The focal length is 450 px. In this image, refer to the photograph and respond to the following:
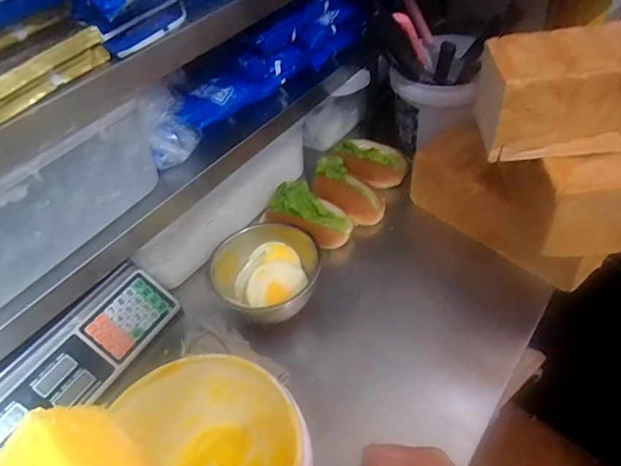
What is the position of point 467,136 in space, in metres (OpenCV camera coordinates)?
(0.237, -0.145, 0.678)

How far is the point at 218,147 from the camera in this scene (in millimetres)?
784

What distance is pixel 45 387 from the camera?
0.627 meters

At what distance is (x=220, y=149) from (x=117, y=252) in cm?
25.0

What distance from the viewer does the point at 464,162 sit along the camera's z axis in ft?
2.316

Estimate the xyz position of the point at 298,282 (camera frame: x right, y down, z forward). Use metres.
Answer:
(-0.019, 0.076, 0.699)

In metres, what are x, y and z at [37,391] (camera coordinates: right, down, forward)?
(-0.369, 0.214, 0.620)

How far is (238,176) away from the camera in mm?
814

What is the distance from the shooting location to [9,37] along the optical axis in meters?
0.446

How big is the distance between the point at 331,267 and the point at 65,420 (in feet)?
2.057

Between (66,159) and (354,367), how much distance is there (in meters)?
0.521

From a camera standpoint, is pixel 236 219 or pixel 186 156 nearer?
pixel 186 156

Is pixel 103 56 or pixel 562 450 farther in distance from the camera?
pixel 562 450

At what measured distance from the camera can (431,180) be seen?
2.576ft

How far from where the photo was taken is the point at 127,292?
0.710m

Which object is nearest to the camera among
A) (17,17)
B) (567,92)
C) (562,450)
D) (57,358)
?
(17,17)

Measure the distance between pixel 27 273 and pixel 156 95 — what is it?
0.292 m

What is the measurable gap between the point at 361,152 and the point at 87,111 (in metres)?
0.514

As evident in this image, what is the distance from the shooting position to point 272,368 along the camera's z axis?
651mm

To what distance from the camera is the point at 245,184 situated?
82.5 centimetres

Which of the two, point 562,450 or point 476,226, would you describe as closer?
point 476,226

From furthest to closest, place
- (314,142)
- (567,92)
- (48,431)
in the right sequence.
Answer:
(314,142), (567,92), (48,431)

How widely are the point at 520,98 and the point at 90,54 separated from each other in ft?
1.603
